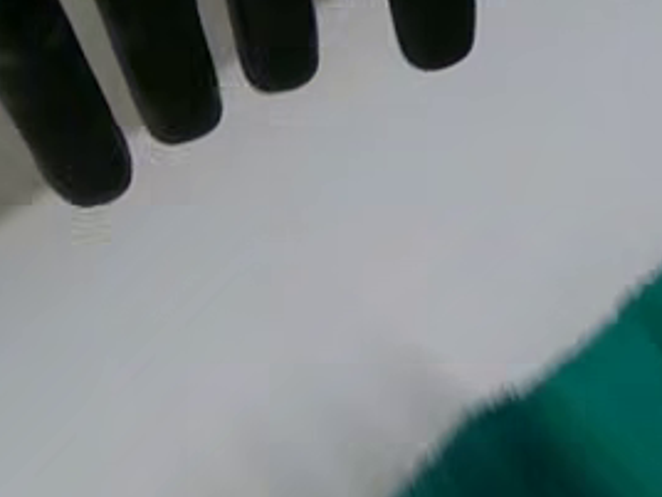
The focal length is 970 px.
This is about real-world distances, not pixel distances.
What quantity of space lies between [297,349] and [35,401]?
144mm

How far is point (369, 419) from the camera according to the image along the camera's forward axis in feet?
1.01

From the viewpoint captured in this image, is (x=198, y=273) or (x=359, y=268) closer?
(x=359, y=268)

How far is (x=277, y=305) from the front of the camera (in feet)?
1.30

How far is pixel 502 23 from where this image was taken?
0.52 m

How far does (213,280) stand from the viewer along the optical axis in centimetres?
44.5

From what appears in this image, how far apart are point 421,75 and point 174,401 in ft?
0.76

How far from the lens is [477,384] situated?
29.6cm

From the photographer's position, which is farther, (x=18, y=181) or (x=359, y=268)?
(x=18, y=181)

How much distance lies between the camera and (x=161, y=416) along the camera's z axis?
372 mm

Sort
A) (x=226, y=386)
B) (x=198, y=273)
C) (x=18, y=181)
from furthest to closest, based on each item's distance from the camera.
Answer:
(x=18, y=181), (x=198, y=273), (x=226, y=386)

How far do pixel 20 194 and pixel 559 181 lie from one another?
46.6cm

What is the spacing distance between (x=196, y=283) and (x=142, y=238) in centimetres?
9.1

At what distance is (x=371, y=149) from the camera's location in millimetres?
472

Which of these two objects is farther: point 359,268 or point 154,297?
point 154,297

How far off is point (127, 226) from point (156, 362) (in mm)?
171

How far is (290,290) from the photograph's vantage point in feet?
1.31

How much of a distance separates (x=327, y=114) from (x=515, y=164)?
0.573 feet

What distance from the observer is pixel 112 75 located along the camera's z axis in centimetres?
71.3

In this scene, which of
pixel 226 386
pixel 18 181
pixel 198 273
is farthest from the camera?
pixel 18 181

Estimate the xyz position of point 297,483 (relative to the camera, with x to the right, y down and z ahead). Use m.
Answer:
(-0.010, 0.073, 0.300)

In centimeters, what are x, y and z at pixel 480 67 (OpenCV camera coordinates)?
(7.5, -8.9, 48.7)

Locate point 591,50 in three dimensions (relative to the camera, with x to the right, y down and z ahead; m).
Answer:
(0.118, -0.089, 0.439)
